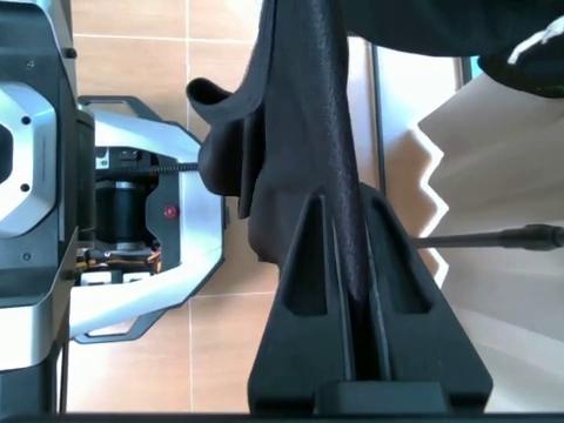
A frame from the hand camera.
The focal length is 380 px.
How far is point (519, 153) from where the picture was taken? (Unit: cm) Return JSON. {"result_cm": 79.7}
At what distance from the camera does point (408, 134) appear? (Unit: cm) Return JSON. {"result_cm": 127.0}
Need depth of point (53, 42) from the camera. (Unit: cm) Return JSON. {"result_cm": 38.2}
